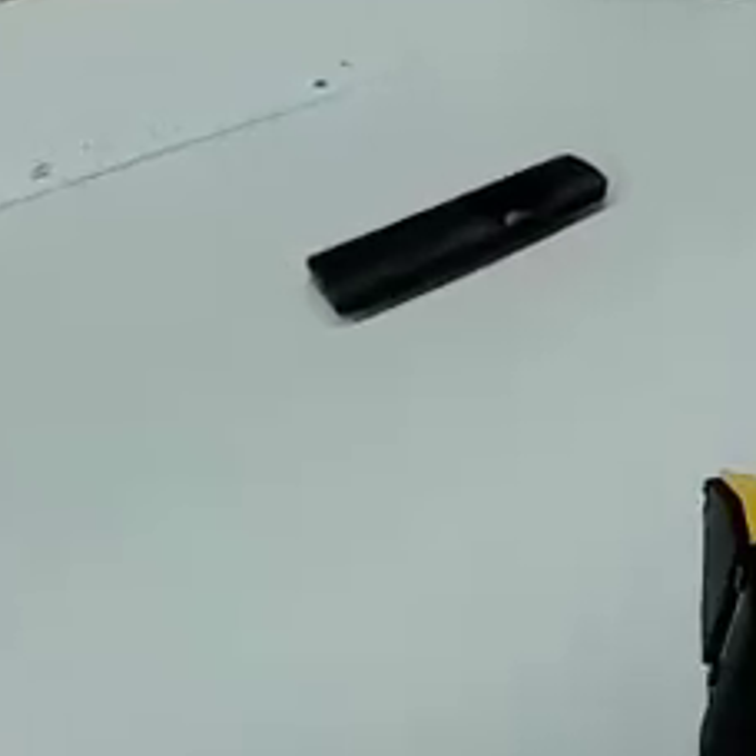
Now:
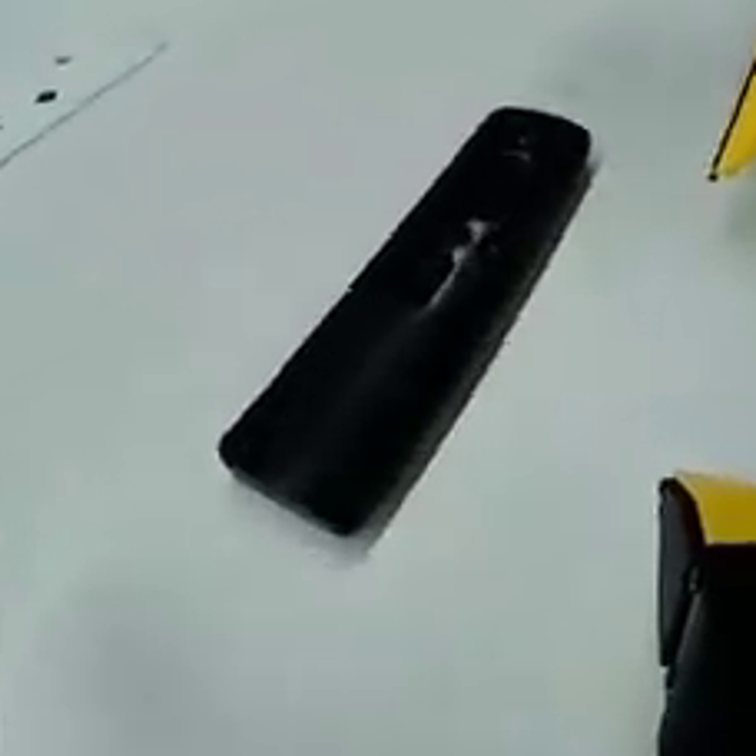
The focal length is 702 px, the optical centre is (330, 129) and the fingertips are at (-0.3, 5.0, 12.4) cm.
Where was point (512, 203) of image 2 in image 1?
[542, 211]
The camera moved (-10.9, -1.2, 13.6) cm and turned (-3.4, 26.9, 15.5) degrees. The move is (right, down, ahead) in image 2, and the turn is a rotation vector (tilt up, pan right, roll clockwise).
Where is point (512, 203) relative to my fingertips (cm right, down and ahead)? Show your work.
Match in image 1: (542, 211)
Lens distortion: small
Without the rotation = (542, 211) rotated by (3.4, -26.9, -15.5) degrees = (217, 153)
Shift in x = 217 − 512 = -295 px
Pixels from centre = 217 − 330 = -113 px
Depth = (focal length × move right − pixels from centre × move ahead) ÷ shift = (702 × (-10.9) − (-113) × 13.6) ÷ (-295) = (-7651.8 − (-1536.8)) ÷ (-295) = -6115 ÷ (-295) = 20.7 cm
Right of the camera ≈ 5.5 cm
Down from the camera ≈ 2.3 cm
From the fingertips = (right, down, depth) − fingertips = (5.5, 2.3, 20.7) − (-0.3, 5.0, 12.4) = (5.8, -2.7, 8.3) cm
Is that point where the fingertips would close? no
